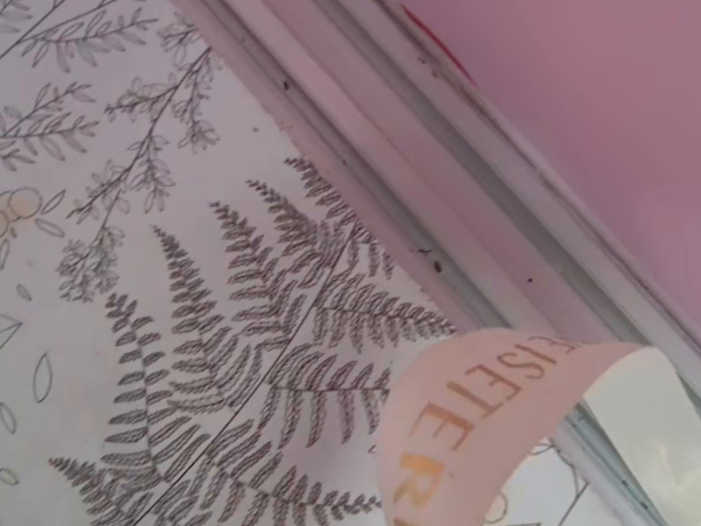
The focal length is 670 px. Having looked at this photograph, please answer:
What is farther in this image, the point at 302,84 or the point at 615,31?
the point at 302,84

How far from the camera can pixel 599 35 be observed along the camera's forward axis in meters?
0.153

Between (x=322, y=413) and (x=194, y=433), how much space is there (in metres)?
0.037

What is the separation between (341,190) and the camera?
206 mm

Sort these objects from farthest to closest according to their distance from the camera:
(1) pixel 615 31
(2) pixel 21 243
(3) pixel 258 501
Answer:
(2) pixel 21 243 > (3) pixel 258 501 > (1) pixel 615 31

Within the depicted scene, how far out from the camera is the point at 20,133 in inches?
8.55

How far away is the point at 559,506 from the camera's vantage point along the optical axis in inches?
7.08

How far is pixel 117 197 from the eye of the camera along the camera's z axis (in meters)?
0.210

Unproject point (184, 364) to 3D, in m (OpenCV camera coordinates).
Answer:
(-0.047, 0.028, 0.198)

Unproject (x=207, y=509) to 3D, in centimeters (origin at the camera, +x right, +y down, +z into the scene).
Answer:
(-3.9, 6.5, 18.9)

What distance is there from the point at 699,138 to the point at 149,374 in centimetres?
15.7

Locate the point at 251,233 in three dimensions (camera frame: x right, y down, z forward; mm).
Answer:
(-29, -8, 205)

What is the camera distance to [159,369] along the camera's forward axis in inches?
7.80

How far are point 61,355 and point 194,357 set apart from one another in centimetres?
3.8

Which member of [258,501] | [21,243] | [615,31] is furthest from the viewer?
[21,243]

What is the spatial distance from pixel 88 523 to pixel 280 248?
0.089 meters

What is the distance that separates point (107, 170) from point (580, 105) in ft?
0.465

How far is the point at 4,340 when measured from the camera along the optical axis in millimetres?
204

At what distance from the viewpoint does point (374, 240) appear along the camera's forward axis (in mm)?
202

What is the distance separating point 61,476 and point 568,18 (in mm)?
178

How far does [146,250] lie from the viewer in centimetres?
20.6

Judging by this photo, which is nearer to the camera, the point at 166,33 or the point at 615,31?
the point at 615,31

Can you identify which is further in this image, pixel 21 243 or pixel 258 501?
pixel 21 243
